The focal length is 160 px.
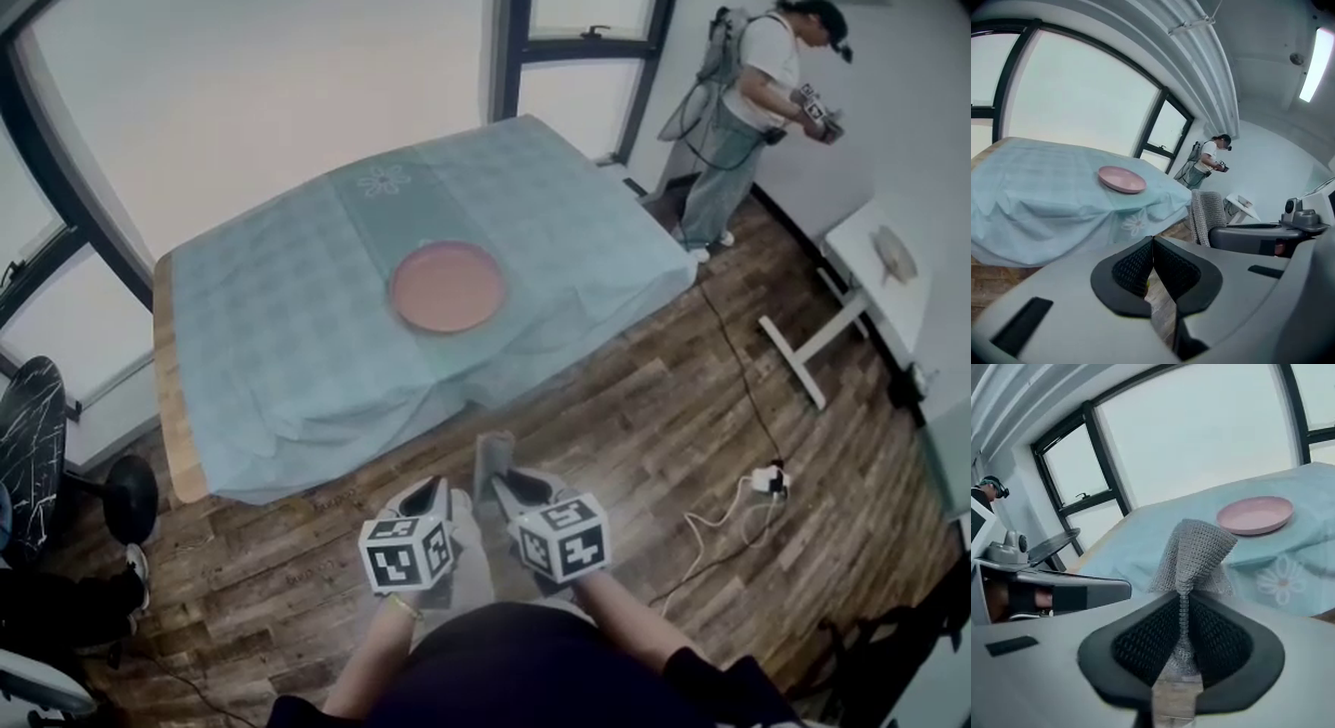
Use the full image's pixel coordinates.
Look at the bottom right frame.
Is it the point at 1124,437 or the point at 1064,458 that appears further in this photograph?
the point at 1064,458

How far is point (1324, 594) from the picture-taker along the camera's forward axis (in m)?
0.329

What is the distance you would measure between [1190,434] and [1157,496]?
2.134ft

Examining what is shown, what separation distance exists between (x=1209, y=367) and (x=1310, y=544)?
4.723 feet

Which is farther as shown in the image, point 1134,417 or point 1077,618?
point 1134,417

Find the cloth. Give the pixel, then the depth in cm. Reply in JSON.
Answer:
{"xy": [1196, 544], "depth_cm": 10.5}

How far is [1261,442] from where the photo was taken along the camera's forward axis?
93.3cm

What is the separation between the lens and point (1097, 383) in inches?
35.19

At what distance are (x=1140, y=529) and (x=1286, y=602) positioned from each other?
64.8 cm

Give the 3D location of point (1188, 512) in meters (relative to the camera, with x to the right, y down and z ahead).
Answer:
(0.161, -0.151, 0.734)

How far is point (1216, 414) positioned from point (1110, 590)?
1410 millimetres

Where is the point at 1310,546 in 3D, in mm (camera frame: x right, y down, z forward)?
(376, 21, 291)

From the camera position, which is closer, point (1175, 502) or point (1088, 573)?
point (1088, 573)

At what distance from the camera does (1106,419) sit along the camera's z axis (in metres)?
1.262

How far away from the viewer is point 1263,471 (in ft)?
3.448

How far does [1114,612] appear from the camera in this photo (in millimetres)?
85

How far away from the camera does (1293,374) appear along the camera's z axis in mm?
485

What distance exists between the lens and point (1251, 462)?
3.437 ft
